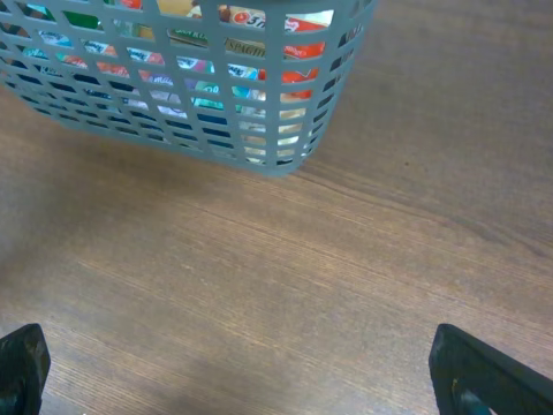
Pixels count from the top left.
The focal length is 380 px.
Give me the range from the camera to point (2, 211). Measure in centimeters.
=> 40.3 cm
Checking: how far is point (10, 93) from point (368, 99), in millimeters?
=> 468 mm
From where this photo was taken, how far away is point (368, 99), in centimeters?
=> 46.8 cm
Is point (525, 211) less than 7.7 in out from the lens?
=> No
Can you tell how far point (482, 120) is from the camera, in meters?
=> 0.458 m
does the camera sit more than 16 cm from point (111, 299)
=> Yes
